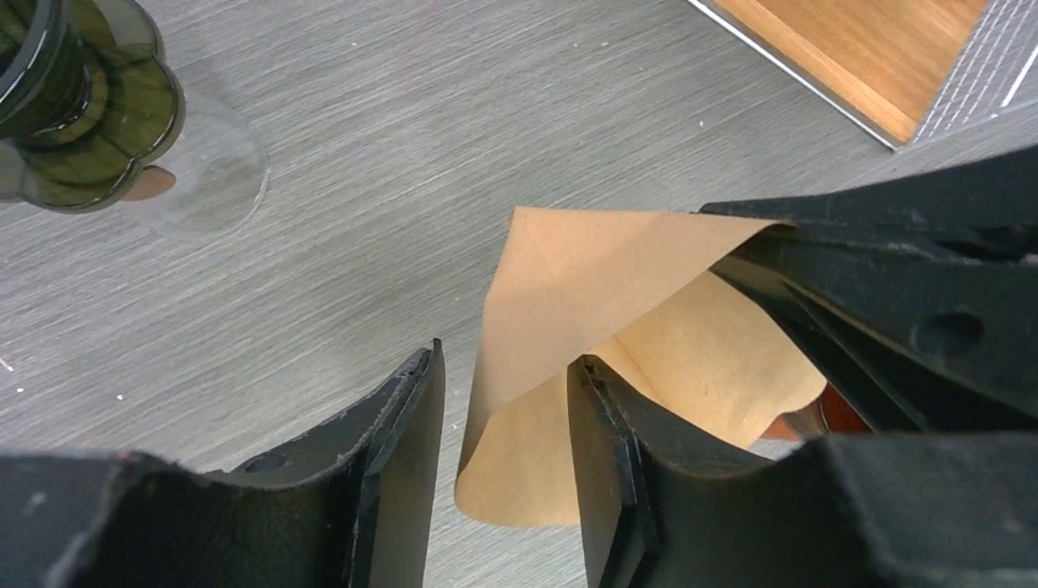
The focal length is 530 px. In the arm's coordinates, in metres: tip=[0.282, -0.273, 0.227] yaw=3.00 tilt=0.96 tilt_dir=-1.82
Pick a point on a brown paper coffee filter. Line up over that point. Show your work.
Brown paper coffee filter: pixel (607, 288)
Where the gripper would land: (507, 360)
Error right in the image ≈ 0.022 m
Error up in the image ≈ 0.018 m
Image right, in the arm's axes = (cos(yaw), sin(yaw)) = (cos(3.00), sin(3.00)) = (-0.990, 0.141)
Image up, in the arm's axes = (-sin(yaw), cos(yaw)) = (-0.141, -0.990)
Move = error right * image right + error up * image up = 0.022 * (-0.990, 0.141) + 0.018 * (-0.141, -0.990) = (-0.024, -0.015) m
Goal = tip + move = (0.282, -0.273) + (-0.024, -0.015) = (0.258, -0.288) m
Length of the move = sqrt((-0.024)^2 + (-0.015)^2) = 0.028 m
Lined up before moving (within 0.02 m)? 0.028 >= 0.02, so no
